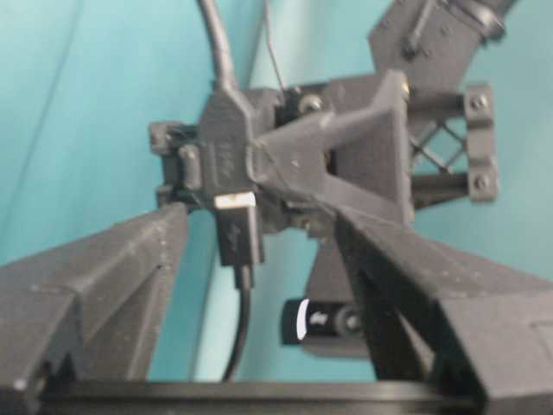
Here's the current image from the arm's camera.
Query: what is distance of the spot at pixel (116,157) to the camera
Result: 17.9 inches from the camera.
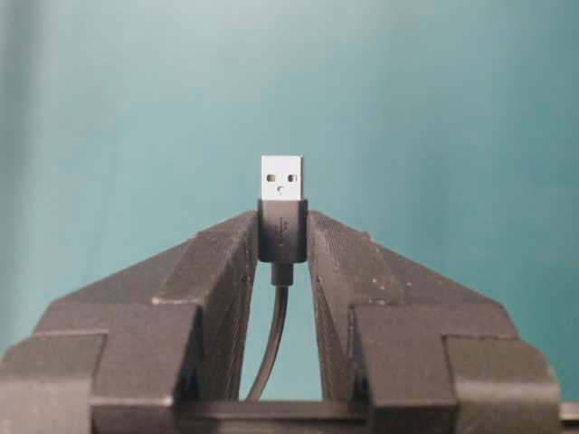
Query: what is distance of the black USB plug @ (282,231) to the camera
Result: 6.5 inches from the camera.
